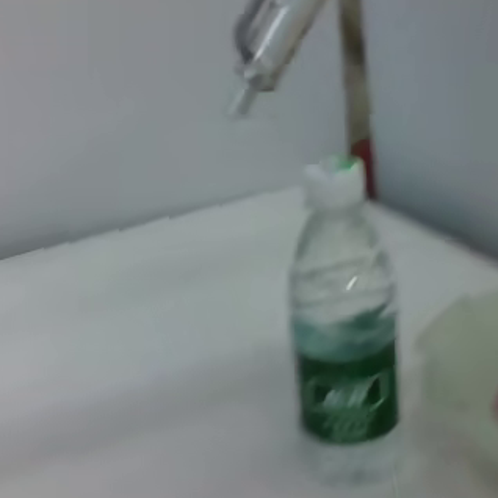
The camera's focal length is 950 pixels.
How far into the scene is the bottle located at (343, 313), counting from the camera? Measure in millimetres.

501 mm

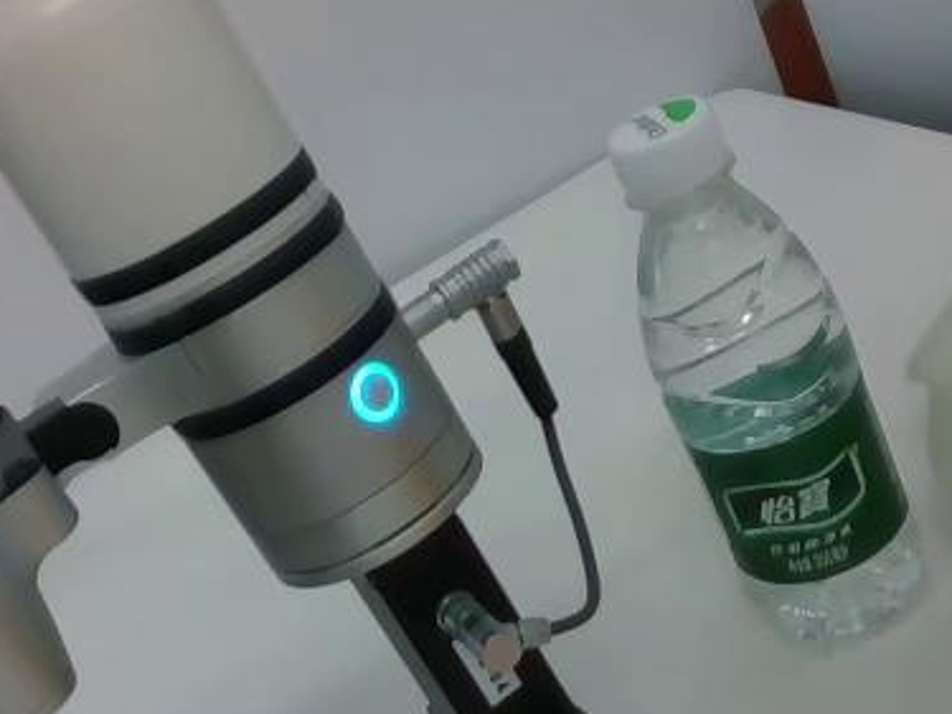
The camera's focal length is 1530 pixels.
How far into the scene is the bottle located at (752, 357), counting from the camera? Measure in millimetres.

451 mm

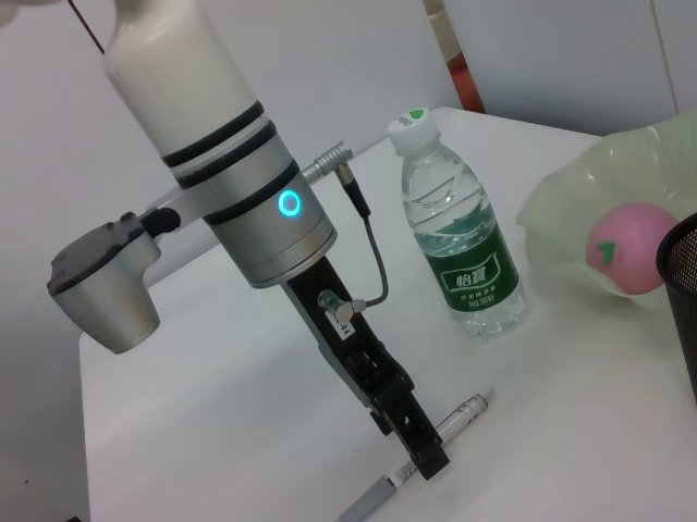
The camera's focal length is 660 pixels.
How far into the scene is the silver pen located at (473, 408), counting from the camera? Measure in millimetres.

444 mm

